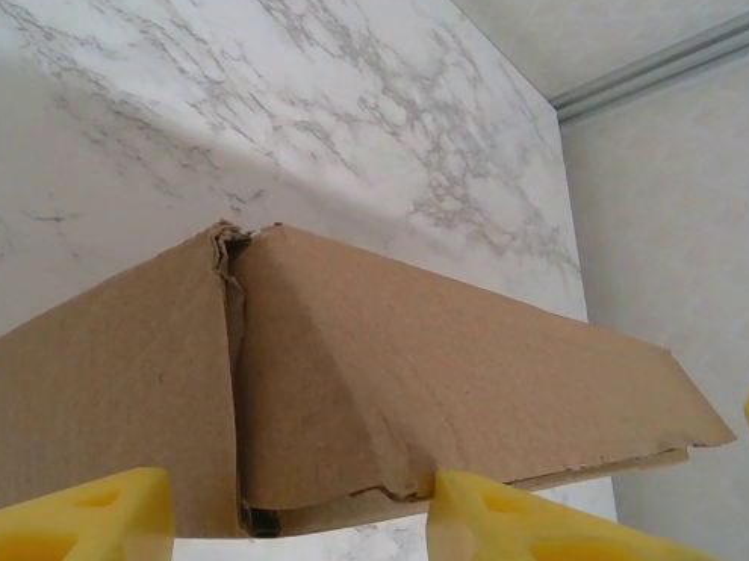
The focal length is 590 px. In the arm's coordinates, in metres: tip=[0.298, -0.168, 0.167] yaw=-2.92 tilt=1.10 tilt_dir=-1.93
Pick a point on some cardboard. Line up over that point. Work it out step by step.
Cardboard: pixel (368, 372)
Where the gripper would land: (300, 501)
Gap right in the picture ≈ 0.006 m
Gap up in the picture ≈ 0.020 m
Picture right, in the arm's axes = (cos(yaw), sin(yaw)) = (cos(-2.92), sin(-2.92)) = (-0.976, -0.220)
Picture up, in the arm's axes = (-sin(yaw), cos(yaw)) = (0.220, -0.976)
Move = gap right × picture right + gap up × picture up = 0.006 × (-0.976, -0.220) + 0.020 × (0.220, -0.976) = (-0.001, -0.021) m
Target = tip + move = (0.298, -0.168) + (-0.001, -0.021) = (0.297, -0.189) m
Length of the move = √((-0.001)² + (-0.021)²) = 0.021 m
Already lined up (within 0.02 m)? 0.021 ≥ 0.02, so no
